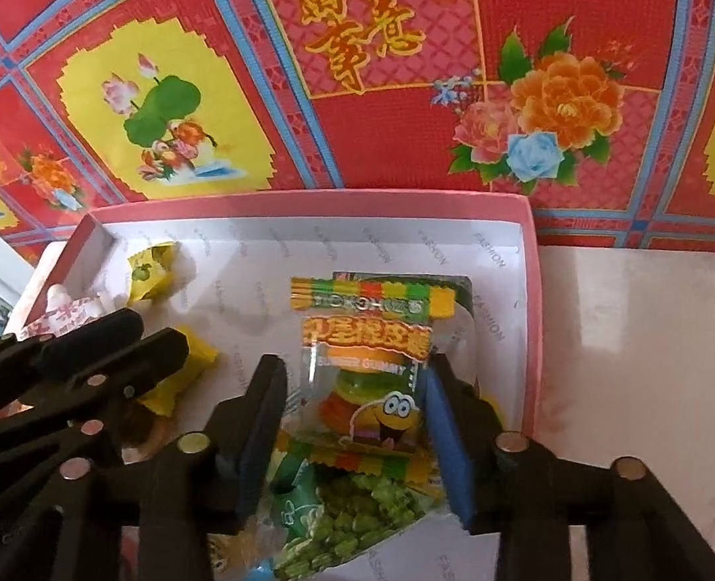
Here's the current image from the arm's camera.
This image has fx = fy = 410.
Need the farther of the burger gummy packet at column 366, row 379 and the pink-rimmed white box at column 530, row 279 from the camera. the pink-rimmed white box
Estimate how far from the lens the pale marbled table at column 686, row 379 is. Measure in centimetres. approximately 12.3 cm
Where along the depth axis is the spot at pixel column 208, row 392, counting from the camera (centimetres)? approximately 17.8 cm
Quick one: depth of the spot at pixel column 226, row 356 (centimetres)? approximately 18.6 cm
